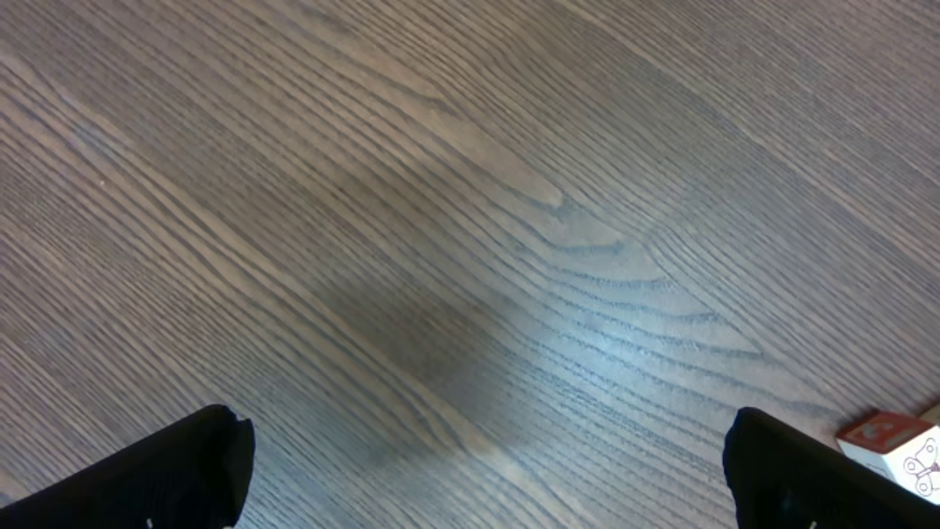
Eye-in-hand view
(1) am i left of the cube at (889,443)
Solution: yes
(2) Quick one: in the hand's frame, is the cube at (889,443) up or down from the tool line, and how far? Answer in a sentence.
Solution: In the wrist view, the vertical jog that puts the tool tip in line with the cube at (889,443) is 10.2 centimeters down.
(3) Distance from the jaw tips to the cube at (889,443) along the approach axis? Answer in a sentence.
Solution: For the fingertips to be even with the cube at (889,443), the arm must advance 9.4 centimeters.
